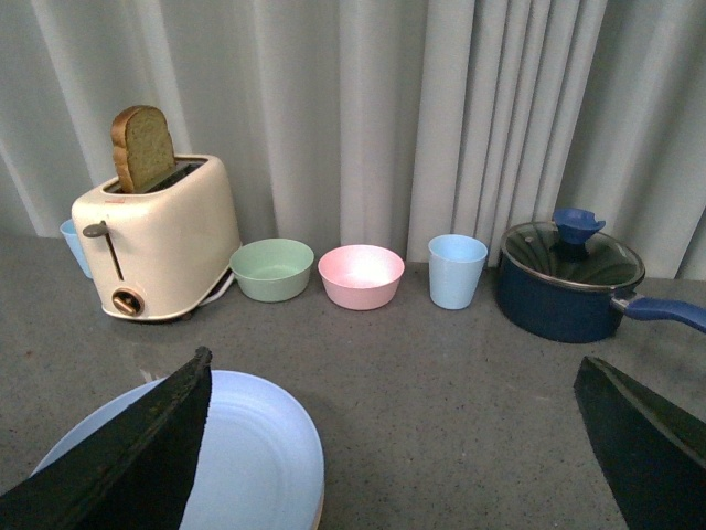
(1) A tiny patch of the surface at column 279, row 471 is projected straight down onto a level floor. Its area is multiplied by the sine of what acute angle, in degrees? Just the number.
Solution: 68
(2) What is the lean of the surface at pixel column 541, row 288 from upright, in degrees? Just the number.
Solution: 1
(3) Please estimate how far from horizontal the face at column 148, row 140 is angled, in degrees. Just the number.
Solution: 88
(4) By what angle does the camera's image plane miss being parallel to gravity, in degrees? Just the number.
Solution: 30
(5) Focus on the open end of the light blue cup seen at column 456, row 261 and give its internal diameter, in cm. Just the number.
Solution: 7.0
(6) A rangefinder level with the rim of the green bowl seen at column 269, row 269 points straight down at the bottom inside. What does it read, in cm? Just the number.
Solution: 3.8
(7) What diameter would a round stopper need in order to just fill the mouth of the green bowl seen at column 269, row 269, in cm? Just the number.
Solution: 11.1
